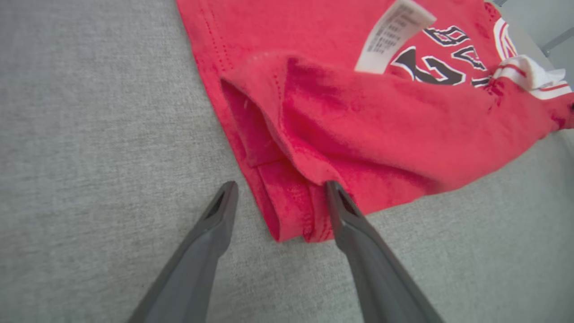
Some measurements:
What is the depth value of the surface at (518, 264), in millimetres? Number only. 173
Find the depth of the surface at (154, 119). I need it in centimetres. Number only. 10.5
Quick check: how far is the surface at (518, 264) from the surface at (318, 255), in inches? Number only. 7.5
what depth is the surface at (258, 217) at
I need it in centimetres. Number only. 10.9
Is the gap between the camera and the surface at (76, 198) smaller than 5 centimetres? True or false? false
